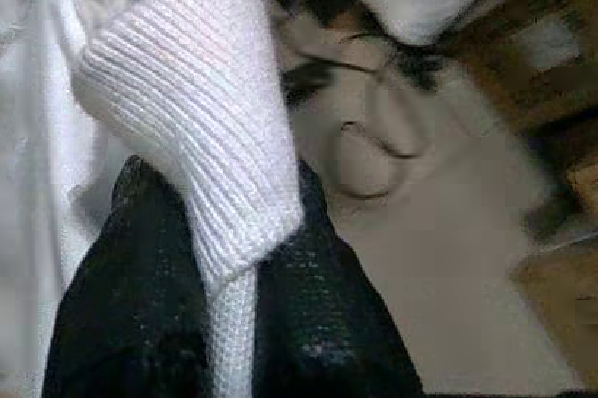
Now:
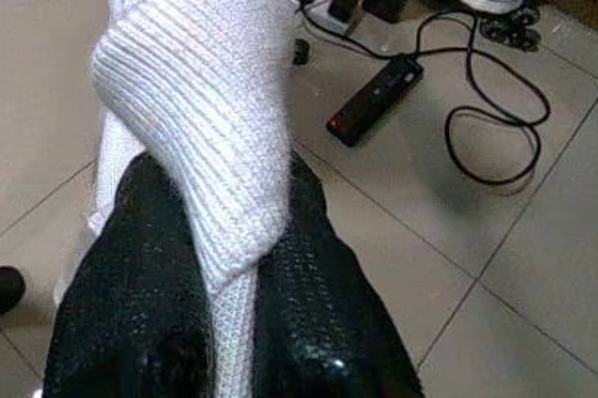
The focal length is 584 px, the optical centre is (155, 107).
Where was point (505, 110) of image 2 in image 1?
[385, 137]
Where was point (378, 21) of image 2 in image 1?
[312, 21]
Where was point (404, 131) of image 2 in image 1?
[297, 127]
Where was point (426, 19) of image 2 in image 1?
[353, 35]
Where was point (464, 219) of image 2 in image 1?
hidden
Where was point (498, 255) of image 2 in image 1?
hidden
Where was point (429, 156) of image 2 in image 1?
[310, 155]
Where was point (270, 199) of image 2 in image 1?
moved
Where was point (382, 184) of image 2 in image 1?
hidden
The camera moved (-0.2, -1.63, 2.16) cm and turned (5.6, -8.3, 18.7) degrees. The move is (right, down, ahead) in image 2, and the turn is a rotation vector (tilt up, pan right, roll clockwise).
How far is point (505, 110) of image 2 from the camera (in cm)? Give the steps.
Match in image 1: (385, 137)
Lens distortion: small
With the camera's turn undone = (385, 137) rotated by (-5.6, 8.3, -18.7) degrees = (496, 102)
Shift in x = 496 - 505 = -9 px, too small to triangulate
Depth ≈ 106.3 cm
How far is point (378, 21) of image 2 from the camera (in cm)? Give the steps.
Match in image 1: (312, 21)
Lens distortion: small
With the camera's turn undone = (312, 21) rotated by (-5.6, 8.3, -18.7) degrees = (374, 14)
Shift in y = 14 - 21 = -7 px, too small to triangulate
Depth ≈ 117.7 cm
